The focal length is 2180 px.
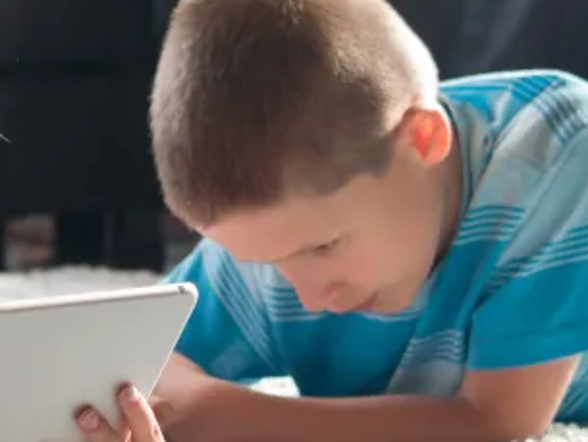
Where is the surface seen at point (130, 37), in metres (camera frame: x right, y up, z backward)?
(-0.17, 0.19, -2.27)

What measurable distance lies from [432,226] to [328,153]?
0.10m

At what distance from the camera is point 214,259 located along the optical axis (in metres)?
1.35

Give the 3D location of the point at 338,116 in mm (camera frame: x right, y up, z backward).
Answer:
(22, 53, -1114)

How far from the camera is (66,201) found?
86.6 inches

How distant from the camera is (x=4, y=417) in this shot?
82 centimetres

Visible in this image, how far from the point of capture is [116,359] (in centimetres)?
83

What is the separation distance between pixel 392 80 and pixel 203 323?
10.7 inches

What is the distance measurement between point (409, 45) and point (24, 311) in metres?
0.47

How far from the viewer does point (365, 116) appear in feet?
3.69

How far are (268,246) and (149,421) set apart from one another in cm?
27

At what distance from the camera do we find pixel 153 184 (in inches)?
90.2

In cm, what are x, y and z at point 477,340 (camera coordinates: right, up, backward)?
(10, -7, -120)

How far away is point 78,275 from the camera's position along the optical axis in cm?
217

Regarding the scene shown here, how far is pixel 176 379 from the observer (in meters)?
1.23

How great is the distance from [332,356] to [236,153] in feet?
0.83

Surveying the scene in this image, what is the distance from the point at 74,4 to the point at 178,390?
1040 mm

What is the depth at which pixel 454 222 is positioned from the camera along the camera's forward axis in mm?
1232
